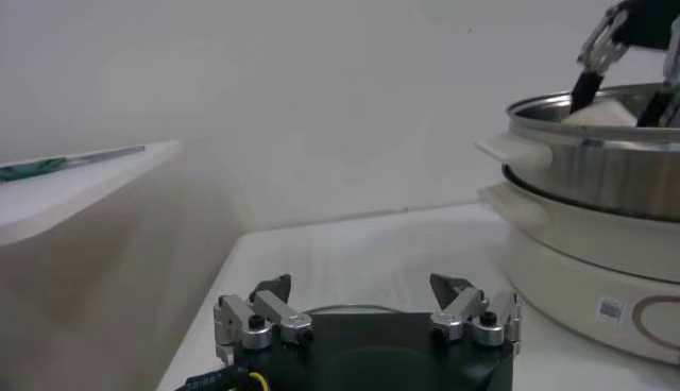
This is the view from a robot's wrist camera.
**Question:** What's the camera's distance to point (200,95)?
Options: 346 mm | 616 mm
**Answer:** 616 mm

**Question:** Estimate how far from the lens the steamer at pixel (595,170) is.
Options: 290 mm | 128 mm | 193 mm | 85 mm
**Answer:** 290 mm

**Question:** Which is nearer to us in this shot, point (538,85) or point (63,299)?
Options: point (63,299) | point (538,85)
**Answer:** point (538,85)

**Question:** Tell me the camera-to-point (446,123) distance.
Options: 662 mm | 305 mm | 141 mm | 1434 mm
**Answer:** 662 mm

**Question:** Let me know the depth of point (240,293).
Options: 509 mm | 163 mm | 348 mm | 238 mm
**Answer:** 509 mm

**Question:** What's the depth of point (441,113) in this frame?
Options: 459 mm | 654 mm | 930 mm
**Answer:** 654 mm

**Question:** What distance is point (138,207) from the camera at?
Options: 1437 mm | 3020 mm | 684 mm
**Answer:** 684 mm

